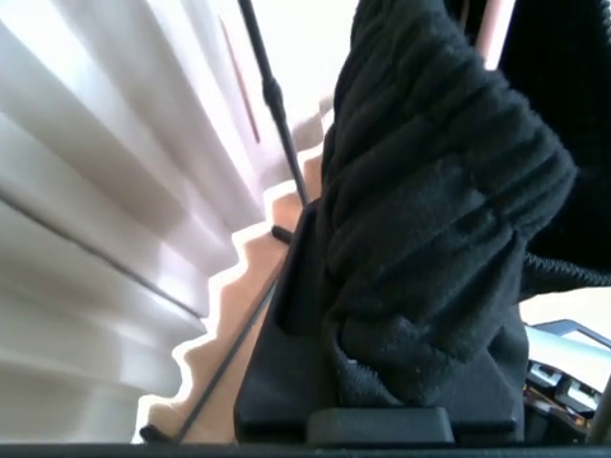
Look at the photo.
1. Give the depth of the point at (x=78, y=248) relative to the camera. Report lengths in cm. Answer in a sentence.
The point at (x=78, y=248) lies at roughly 86.9 cm from the camera.
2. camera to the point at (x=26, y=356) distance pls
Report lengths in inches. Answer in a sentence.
The distance from the camera to the point at (x=26, y=356) is 33.4 in.
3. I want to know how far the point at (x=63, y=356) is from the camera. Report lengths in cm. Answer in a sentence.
The estimated depth of the point at (x=63, y=356) from the camera is 93.5 cm.
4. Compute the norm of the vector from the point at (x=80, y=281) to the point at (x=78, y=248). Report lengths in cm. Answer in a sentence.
In the real scene, the point at (x=80, y=281) and the point at (x=78, y=248) are separated by 8.6 cm, point to point.
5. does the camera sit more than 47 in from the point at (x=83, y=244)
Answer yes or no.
no
